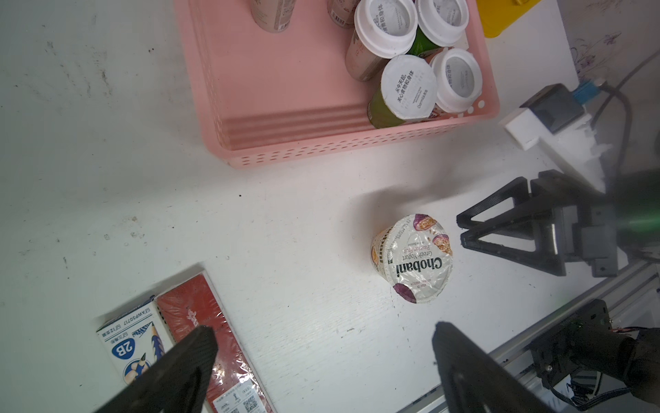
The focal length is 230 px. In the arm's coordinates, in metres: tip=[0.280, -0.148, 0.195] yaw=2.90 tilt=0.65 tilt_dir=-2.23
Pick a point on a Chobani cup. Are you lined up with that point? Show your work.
Chobani cup: pixel (411, 250)
Going straight down, the gripper lands at: (279, 268)
Gap right in the picture ≈ 0.131 m
Gap up in the picture ≈ 0.022 m
Picture right, in the arm's axes = (cos(yaw), sin(yaw)) = (cos(2.90), sin(2.90)) = (-0.971, 0.239)
Picture up, in the arm's axes = (-sin(yaw), cos(yaw)) = (-0.239, -0.971)
Move = gap right × picture right + gap up × picture up = 0.131 × (-0.971, 0.239) + 0.022 × (-0.239, -0.971) = (-0.132, 0.010) m
Goal = tip + move = (0.280, -0.148) + (-0.132, 0.010) = (0.148, -0.138) m
Length of the move = √((-0.132)² + 0.010²) = 0.132 m
Lined up (within 0.02 m)? 0.132 ≥ 0.02, so no
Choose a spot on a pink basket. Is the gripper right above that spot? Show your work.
Pink basket: pixel (280, 101)
Going straight down, the gripper lands at: (279, 268)
Gap right in the picture ≈ -0.002 m
Gap up in the picture ≈ 0.192 m
Picture right, in the arm's axes = (cos(yaw), sin(yaw)) = (cos(2.90), sin(2.90)) = (-0.971, 0.239)
Picture up, in the arm's axes = (-sin(yaw), cos(yaw)) = (-0.239, -0.971)
Move = gap right × picture right + gap up × picture up = -0.002 × (-0.971, 0.239) + 0.192 × (-0.239, -0.971) = (-0.044, -0.187) m
Goal = tip + move = (0.280, -0.148) + (-0.044, -0.187) = (0.236, -0.335) m
Length of the move = √((-0.044)² + (-0.187)²) = 0.192 m
Lined up (within 0.02 m)? 0.192 ≥ 0.02, so no
